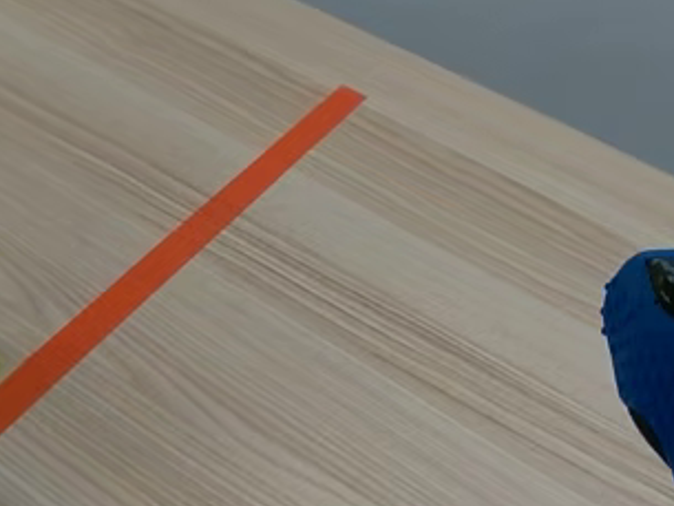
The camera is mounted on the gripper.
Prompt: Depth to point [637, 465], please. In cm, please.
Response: About 40.9cm.

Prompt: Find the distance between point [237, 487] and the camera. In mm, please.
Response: About 378mm.

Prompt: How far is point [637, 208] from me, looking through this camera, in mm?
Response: About 525mm.

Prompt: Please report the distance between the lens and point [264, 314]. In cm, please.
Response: About 44.0cm.

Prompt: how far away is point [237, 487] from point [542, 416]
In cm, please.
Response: About 15.1cm.

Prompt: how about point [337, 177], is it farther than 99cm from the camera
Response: No.

